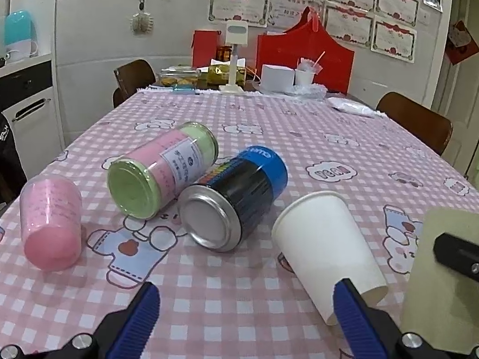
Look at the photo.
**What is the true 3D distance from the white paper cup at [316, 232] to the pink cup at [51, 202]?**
around 22.2cm

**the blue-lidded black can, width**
around 6.4cm

